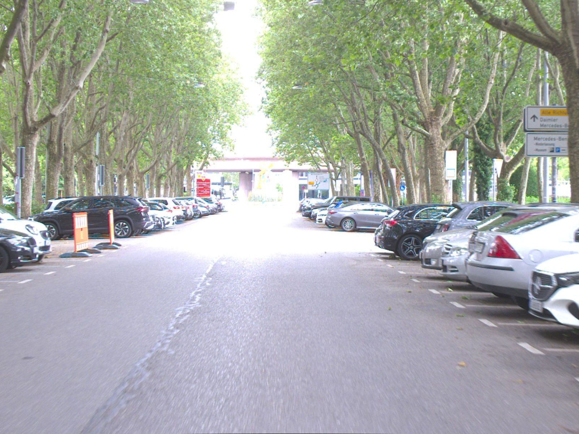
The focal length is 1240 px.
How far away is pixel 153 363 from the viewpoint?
36.6ft

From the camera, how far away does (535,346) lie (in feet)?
41.9

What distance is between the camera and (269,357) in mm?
11548

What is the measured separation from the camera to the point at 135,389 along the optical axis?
31.4 feet

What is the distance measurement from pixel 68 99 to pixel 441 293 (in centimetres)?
4172

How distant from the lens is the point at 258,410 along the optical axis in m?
8.66

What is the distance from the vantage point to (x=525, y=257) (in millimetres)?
15489

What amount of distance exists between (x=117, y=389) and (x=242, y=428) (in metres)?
1.98

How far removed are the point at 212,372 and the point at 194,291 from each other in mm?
9479

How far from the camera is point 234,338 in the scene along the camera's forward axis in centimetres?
1311

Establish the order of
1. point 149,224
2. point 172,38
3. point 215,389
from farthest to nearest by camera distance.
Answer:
point 172,38 > point 149,224 > point 215,389

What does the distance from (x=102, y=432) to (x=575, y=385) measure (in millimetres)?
4211

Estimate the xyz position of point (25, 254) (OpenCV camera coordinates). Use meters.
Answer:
(-5.38, 0.75, 25.25)

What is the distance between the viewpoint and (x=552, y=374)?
1071 cm

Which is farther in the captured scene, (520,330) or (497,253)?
(497,253)

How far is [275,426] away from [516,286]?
8.04 m

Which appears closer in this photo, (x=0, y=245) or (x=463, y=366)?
(x=463, y=366)

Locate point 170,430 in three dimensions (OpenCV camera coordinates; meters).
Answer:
(-0.75, 1.34, 7.87)

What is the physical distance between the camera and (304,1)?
6194 cm

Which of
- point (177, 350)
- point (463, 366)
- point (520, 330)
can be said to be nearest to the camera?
point (463, 366)

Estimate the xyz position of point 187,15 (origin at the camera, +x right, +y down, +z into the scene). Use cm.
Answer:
(-420, -824, 5095)

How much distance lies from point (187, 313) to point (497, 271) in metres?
3.99

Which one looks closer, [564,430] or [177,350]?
[564,430]
